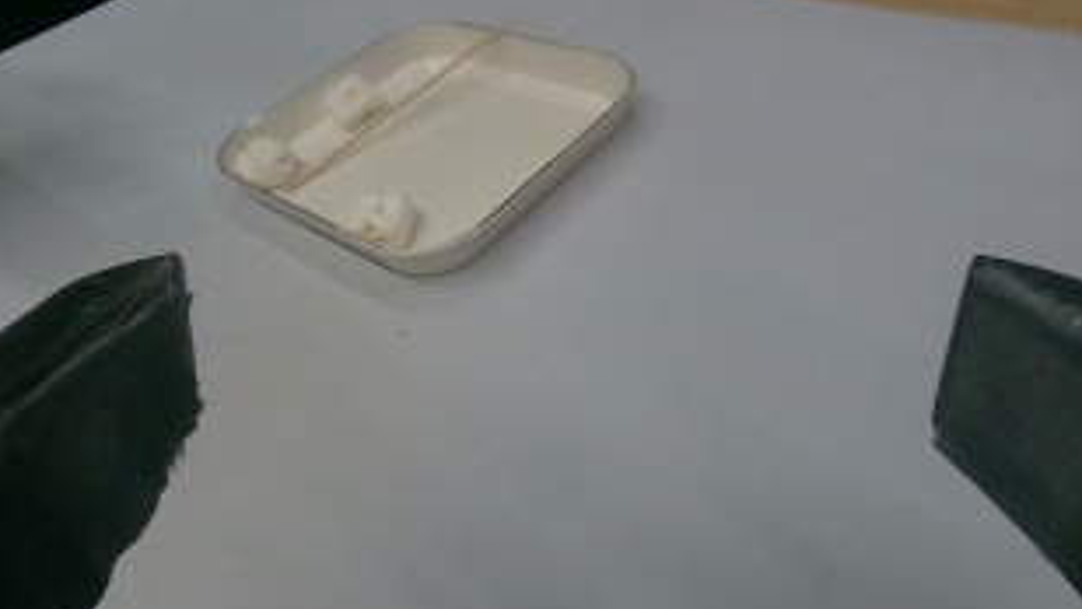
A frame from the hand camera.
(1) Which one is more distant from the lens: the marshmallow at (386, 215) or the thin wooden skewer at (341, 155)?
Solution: The thin wooden skewer
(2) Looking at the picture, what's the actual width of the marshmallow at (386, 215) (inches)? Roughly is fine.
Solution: Roughly 1 inch
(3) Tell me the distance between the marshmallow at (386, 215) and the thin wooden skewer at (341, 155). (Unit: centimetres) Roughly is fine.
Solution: Roughly 8 centimetres
